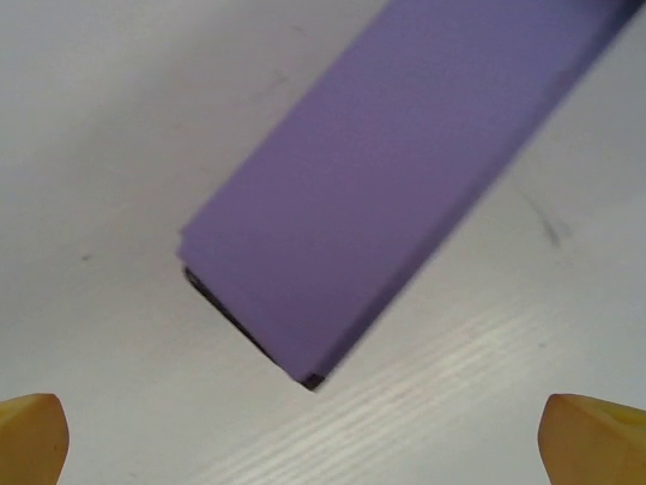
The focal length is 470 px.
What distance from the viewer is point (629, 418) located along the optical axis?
8.2 centimetres

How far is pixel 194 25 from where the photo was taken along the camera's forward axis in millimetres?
199

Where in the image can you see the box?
(403, 161)

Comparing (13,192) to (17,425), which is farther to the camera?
(13,192)

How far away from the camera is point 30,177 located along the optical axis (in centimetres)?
18.9

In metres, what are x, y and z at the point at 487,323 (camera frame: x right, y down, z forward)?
(0.074, 0.037, 0.216)

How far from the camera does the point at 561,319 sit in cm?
22.1

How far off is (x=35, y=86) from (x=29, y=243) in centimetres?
6.6

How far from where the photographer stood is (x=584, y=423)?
8.3cm

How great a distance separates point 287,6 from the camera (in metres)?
0.20

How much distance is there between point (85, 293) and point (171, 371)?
4.9cm

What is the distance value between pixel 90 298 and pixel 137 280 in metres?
0.02

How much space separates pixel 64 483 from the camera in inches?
7.47

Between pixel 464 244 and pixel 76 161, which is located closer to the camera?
pixel 76 161

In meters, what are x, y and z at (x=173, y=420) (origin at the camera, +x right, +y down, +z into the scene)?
(-0.064, 0.076, 0.196)

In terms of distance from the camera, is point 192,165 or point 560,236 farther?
point 560,236

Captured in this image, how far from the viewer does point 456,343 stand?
214 millimetres

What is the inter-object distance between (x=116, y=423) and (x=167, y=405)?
22mm
